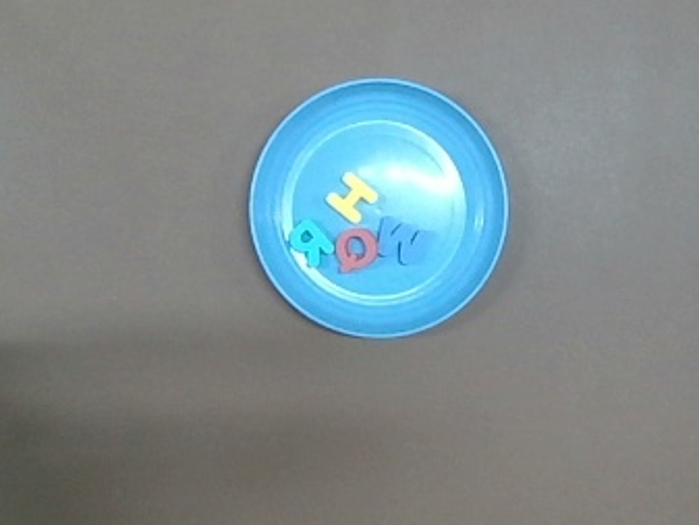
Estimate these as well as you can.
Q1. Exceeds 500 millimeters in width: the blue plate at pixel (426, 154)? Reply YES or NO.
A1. NO

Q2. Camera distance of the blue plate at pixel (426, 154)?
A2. 24.7 inches

